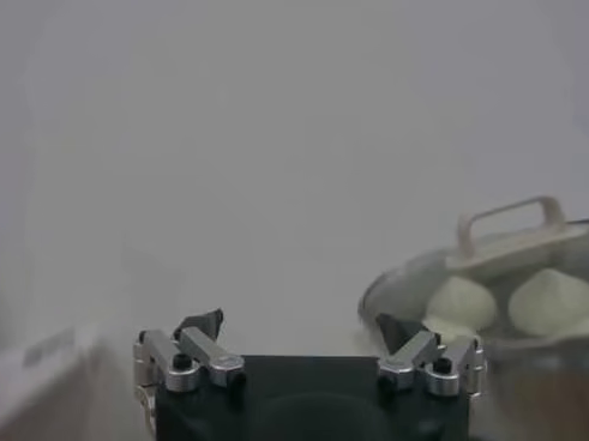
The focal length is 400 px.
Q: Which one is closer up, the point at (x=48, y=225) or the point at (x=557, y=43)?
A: the point at (x=557, y=43)
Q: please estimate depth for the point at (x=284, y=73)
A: 658 millimetres
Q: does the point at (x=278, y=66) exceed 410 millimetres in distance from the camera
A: yes
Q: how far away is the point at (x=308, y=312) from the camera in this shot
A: 694 millimetres
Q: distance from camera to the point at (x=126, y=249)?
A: 701 millimetres
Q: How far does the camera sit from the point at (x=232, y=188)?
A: 682 millimetres
